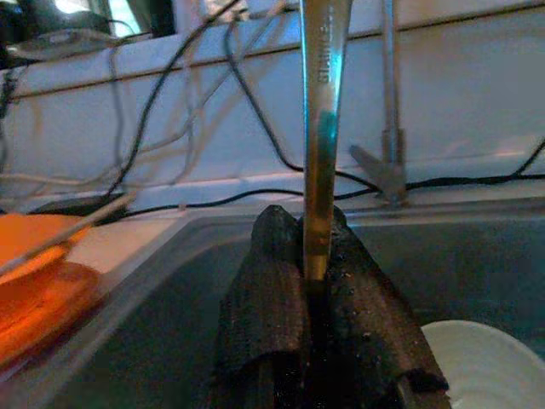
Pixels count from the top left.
Based on this photo, what's the distance between the point at x=256, y=53 and the point at x=364, y=191, in cm?
21.7cm.
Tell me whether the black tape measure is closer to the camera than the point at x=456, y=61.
Not visible.
Determine the distance from the white plate near x=478, y=362 to the point at x=321, y=161. Report lengths in cm.
29.6cm.
Report the depth value at the point at x=184, y=234. Report lengths in cm.
41.7cm.
Locate the long flat metal utensil handle with one point.
x=323, y=128
